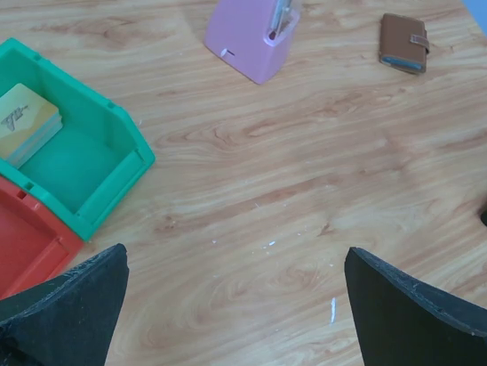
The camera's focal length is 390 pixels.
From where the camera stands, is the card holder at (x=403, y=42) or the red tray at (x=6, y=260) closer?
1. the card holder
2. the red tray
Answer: 2. the red tray
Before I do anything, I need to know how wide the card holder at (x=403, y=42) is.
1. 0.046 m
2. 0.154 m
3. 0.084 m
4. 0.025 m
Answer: 3. 0.084 m
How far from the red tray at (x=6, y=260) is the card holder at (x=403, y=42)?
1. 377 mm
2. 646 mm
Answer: 2. 646 mm
